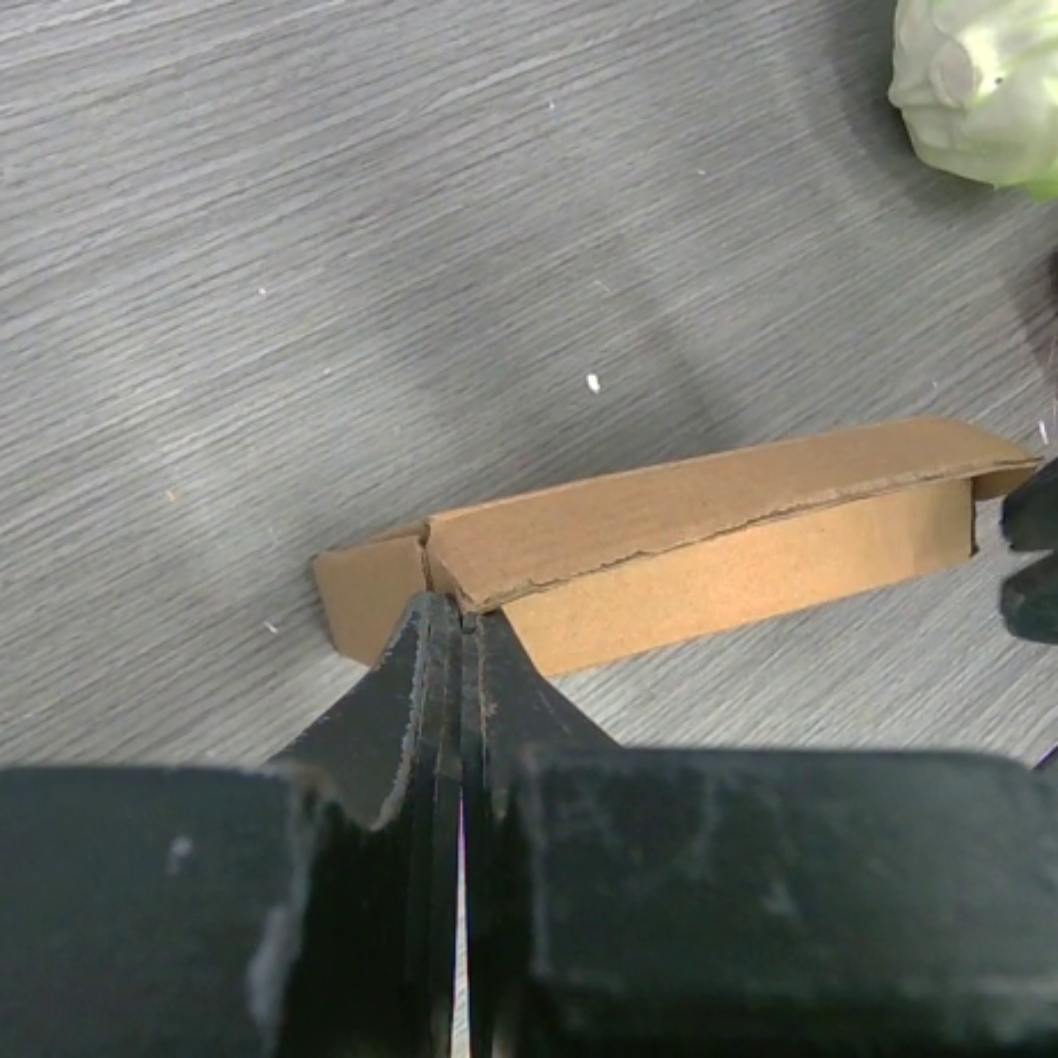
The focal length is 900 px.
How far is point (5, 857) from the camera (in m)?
0.032
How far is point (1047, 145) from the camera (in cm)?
26.6
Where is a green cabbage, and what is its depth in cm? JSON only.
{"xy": [1049, 74], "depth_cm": 25.5}
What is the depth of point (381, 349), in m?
0.240
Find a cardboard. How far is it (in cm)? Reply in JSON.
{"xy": [626, 564], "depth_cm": 14.8}
